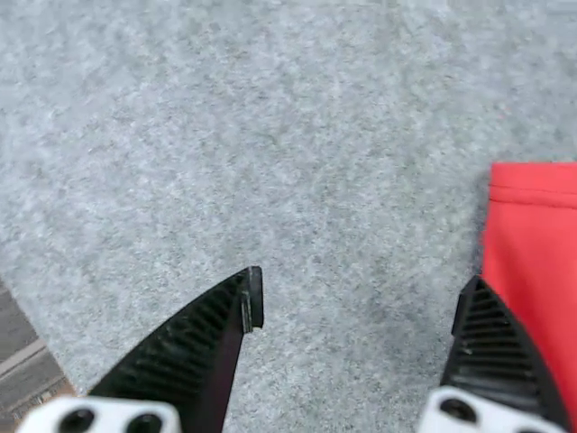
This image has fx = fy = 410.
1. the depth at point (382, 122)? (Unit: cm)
22.2
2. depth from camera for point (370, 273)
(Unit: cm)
22.5
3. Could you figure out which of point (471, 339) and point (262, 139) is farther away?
point (262, 139)
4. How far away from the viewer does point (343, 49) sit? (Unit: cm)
22.1
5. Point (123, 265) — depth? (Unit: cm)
23.2
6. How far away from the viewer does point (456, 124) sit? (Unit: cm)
22.1
